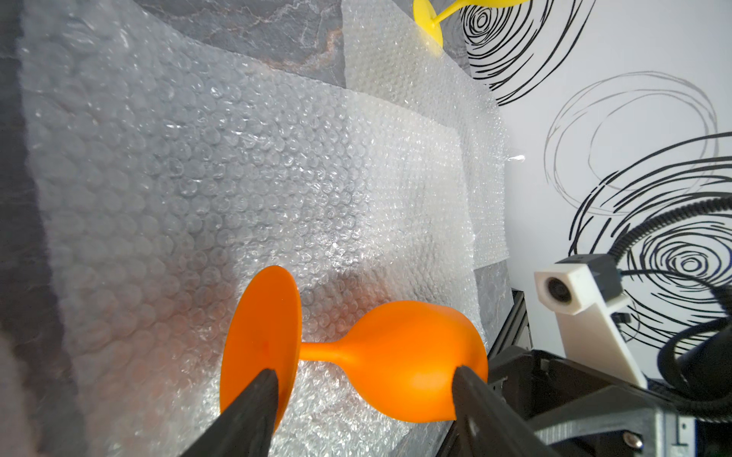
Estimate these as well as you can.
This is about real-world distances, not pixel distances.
distance between the spot at (249, 419) and the spot at (585, 227): 575 mm
greater camera distance (the spot at (190, 434), the spot at (585, 227)): The spot at (585, 227)
camera-to-spot at (618, 163) distance: 407 mm
range to the spot at (61, 224): 102 mm
